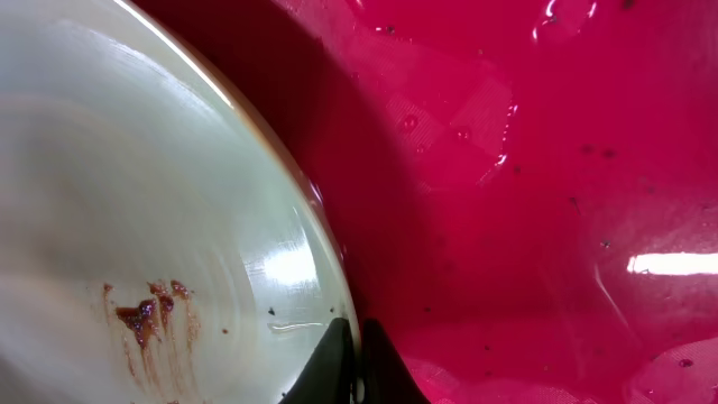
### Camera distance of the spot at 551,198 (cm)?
7.6 centimeters or so.

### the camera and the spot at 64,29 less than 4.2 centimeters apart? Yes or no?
No

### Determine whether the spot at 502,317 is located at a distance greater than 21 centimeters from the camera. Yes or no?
No

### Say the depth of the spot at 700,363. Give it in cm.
8.4 centimeters from the camera.

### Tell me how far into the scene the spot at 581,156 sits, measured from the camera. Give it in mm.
Looks like 71 millimeters.

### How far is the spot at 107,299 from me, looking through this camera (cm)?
The camera is 11.6 centimeters from the spot at 107,299.

